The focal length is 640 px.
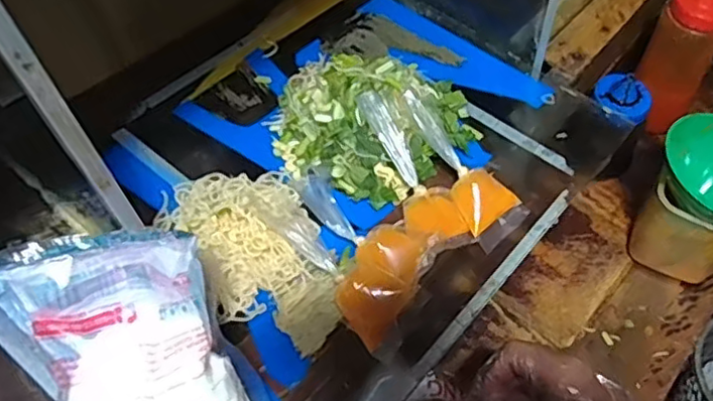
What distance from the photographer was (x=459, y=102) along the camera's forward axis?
22.48 inches

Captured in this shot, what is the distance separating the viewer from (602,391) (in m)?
0.389

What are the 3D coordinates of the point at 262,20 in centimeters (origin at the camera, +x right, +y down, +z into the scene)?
(-9.3, -18.6, 68.0)

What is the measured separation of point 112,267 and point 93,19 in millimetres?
318

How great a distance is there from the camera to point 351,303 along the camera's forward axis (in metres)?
0.448

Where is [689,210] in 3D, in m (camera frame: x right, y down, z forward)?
(0.289, 0.009, 0.518)

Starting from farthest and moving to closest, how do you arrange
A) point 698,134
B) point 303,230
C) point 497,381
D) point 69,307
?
point 698,134 > point 303,230 > point 497,381 > point 69,307

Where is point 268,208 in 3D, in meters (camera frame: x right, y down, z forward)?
(-0.060, 0.005, 0.481)

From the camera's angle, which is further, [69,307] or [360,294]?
[360,294]

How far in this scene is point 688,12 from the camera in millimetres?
582

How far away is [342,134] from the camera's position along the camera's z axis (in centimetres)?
51.9

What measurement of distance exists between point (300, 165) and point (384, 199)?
0.077 m

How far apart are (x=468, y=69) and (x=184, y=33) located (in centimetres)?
27.8

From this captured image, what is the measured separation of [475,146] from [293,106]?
6.23 inches

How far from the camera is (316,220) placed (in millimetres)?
500

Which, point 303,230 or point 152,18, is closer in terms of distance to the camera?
point 303,230

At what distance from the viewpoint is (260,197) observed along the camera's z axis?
0.484 metres

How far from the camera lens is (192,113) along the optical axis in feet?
1.950

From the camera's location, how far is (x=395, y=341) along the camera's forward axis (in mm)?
448

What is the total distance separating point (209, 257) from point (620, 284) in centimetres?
39.1

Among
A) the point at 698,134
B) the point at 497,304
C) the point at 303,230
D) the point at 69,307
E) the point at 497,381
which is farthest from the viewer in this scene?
the point at 497,304

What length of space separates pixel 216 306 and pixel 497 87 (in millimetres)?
312

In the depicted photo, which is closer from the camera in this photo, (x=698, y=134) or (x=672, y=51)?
(x=698, y=134)
